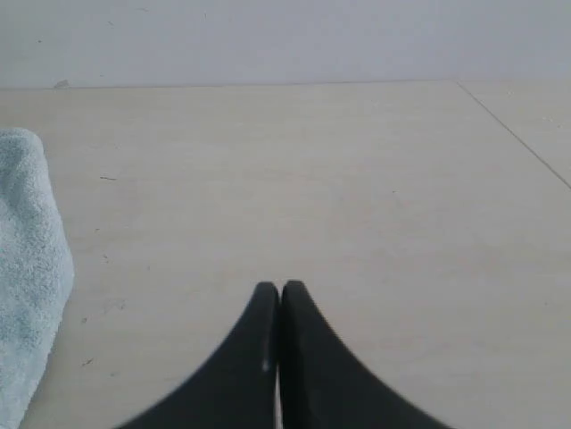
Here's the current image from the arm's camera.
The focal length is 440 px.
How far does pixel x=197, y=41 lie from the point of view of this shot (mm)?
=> Somewhere near 618 millimetres.
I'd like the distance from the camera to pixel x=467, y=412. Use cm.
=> Looks like 26.3 centimetres.
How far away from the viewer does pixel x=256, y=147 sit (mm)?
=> Estimated at 514 millimetres.
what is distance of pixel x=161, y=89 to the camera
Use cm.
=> Its depth is about 64.8 centimetres.
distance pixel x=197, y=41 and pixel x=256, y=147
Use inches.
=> Approximately 8.3 inches.
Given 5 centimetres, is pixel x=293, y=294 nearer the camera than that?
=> No.
